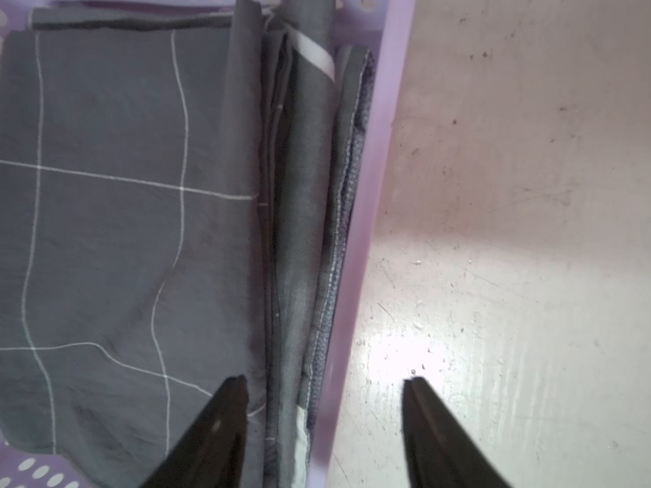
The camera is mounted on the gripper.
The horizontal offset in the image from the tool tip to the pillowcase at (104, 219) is 11.1 cm left.
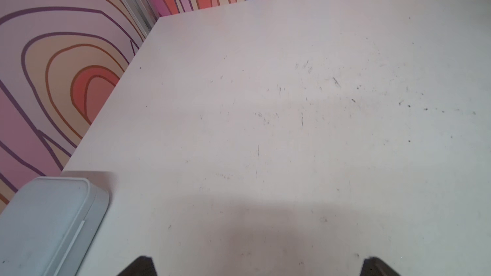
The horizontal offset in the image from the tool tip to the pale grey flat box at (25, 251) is 18.7 cm left.
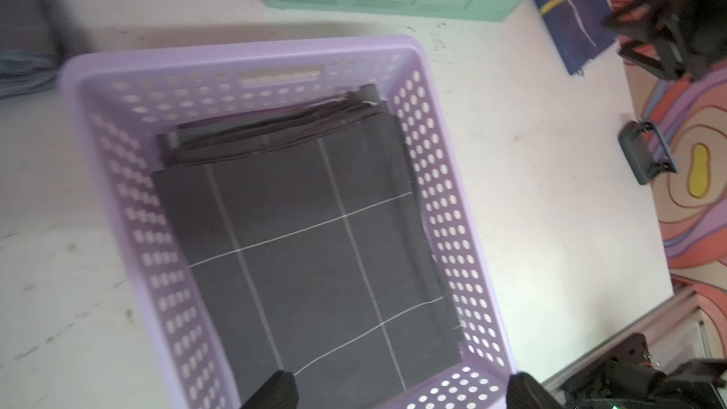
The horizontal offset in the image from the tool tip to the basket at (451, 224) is 5.3 cm right.
